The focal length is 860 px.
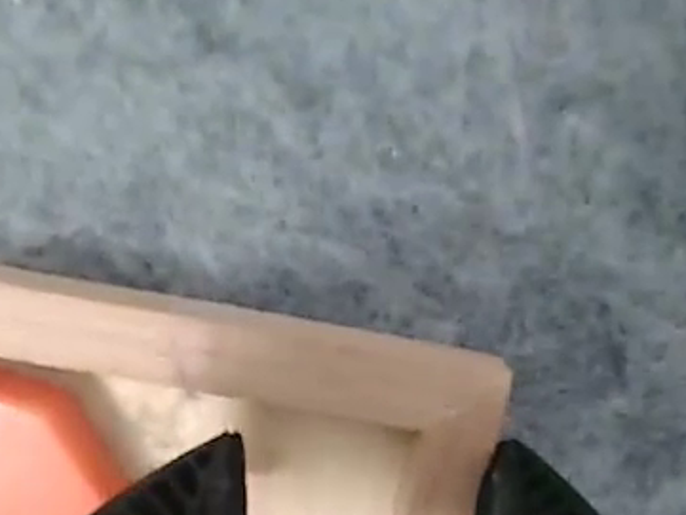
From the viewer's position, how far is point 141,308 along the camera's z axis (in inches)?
4.91

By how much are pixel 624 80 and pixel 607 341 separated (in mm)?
39

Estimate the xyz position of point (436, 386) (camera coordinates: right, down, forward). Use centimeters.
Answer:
(1.3, 1.8, 12.1)

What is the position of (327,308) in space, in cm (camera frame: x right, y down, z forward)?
(-0.2, 0.8, 13.3)

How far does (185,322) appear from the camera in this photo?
0.123 metres

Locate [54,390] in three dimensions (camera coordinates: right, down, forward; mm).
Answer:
(-47, 22, 137)

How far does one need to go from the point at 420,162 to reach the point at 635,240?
0.034m

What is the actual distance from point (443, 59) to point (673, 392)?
63 mm

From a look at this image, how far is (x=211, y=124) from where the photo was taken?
0.416 ft

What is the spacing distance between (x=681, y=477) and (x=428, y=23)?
0.082m

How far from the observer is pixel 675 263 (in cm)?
13.3

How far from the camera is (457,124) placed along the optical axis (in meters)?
0.128

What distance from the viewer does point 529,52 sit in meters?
0.126

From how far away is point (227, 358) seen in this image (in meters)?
0.122

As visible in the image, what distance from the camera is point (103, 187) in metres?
0.129

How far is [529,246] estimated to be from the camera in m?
0.132

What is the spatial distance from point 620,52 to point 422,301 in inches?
1.75

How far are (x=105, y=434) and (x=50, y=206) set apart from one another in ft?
0.127
